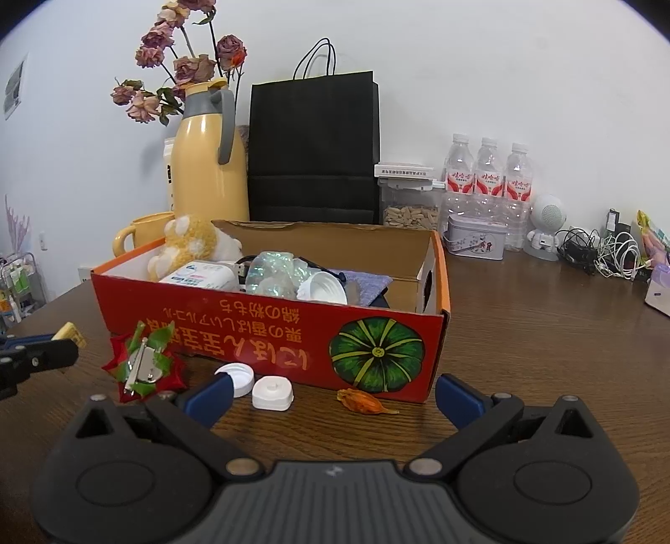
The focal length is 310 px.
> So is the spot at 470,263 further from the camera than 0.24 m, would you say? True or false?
true
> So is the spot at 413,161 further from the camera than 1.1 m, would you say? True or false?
false
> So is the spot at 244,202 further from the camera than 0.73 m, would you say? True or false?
false
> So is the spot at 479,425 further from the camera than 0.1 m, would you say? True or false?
false
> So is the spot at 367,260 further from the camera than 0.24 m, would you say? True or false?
true
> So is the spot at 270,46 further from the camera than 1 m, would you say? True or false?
false
